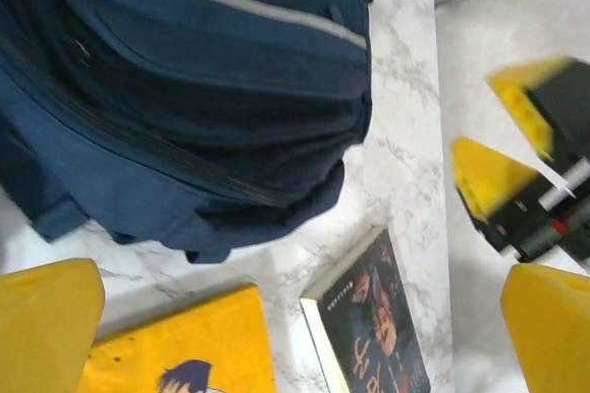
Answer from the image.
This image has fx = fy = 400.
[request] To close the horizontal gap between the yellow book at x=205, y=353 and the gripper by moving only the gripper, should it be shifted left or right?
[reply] left
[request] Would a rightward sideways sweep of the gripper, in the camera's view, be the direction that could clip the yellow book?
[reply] no
